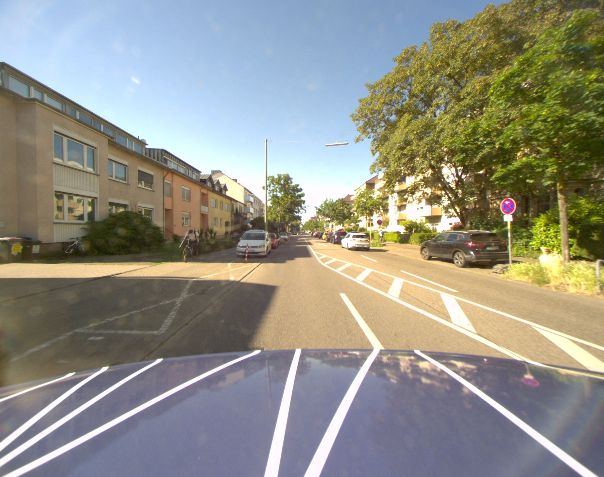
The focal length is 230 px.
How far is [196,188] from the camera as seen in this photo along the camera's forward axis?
2955 centimetres

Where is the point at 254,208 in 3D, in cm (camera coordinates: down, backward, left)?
(-790, -5985, 1249)

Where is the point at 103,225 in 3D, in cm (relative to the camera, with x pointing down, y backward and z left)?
(-79, -1401, 1217)

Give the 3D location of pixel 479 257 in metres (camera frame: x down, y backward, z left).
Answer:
(0.76, -9.30, -7.05)

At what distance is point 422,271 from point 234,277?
7.69 metres

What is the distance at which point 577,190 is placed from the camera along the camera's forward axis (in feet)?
52.2

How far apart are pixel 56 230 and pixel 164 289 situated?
1027 cm

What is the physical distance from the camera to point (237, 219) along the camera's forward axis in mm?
47594

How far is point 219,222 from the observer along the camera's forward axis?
38325 mm

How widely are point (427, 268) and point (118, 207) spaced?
22.0 m

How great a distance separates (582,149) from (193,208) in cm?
3108

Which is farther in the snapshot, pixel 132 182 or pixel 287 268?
pixel 132 182

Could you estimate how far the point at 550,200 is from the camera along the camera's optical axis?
16.8 m

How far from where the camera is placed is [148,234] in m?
15.3

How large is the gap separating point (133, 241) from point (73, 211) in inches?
176

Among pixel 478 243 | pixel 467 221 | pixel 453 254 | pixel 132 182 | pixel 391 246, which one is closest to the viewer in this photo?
pixel 478 243

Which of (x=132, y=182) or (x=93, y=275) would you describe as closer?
(x=93, y=275)

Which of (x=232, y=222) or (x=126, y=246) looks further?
(x=232, y=222)

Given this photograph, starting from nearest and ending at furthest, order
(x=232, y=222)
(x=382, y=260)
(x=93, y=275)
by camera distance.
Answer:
1. (x=93, y=275)
2. (x=382, y=260)
3. (x=232, y=222)

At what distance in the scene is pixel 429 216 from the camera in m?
34.5

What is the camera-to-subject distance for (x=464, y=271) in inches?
391

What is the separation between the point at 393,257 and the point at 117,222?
17655 millimetres

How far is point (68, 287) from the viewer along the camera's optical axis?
262 inches
